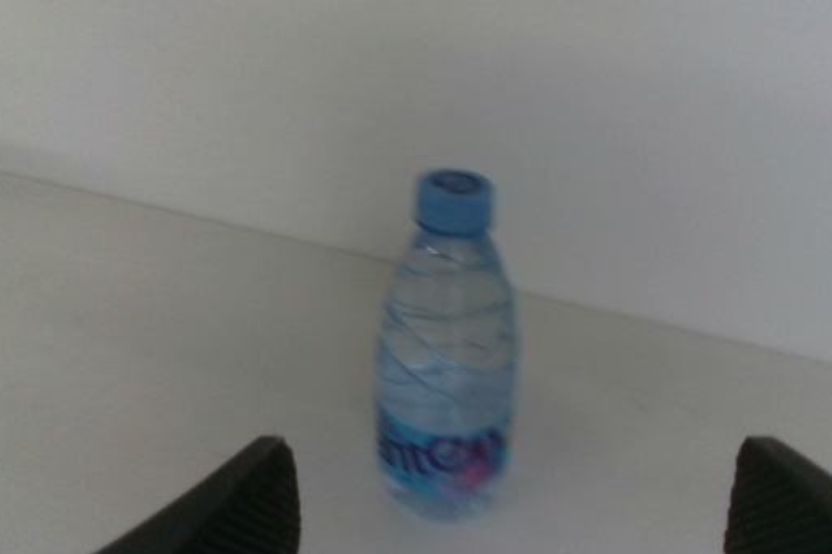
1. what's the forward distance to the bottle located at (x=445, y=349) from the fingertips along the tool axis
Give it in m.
Something like 0.182 m.
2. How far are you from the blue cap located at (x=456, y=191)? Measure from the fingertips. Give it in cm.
approx 18.6 cm
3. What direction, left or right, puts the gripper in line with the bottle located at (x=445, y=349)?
The bottle located at (x=445, y=349)? left.
